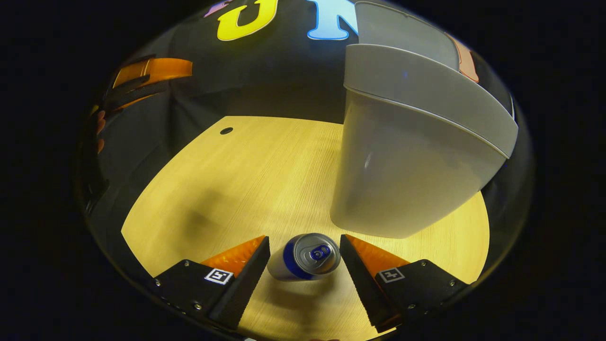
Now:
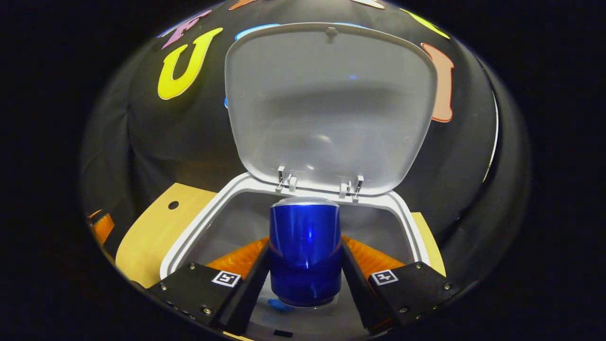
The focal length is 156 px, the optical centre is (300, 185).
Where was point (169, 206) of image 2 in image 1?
[221, 132]
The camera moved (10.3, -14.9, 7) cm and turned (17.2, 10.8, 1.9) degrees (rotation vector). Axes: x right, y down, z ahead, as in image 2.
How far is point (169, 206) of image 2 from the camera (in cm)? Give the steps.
Match in image 1: (221, 132)
Lens distortion: too large to triangulate
Estimated depth: about 41.8 cm
